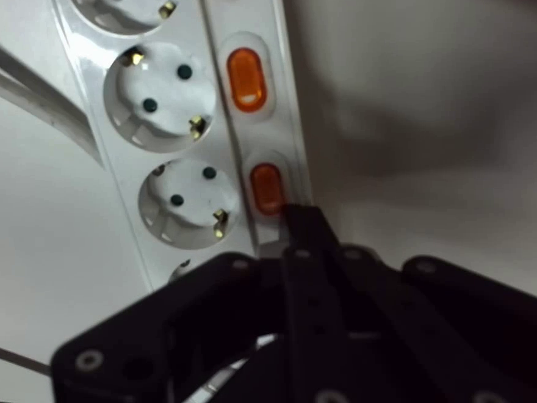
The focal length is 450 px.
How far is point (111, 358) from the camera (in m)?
0.086
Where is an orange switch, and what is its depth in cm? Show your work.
Position in the image: (268, 190)
Edges: (252, 193), (282, 187)
Span in the image = √((282 − 252)² + (193 − 187)²) = 31 px
Actual span ≈ 1.2 cm
Depth = focal length × actual span ÷ span in the image = 450 × 1.2 ÷ 31 = 17.4 cm
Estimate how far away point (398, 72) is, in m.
0.186
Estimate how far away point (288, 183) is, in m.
0.172
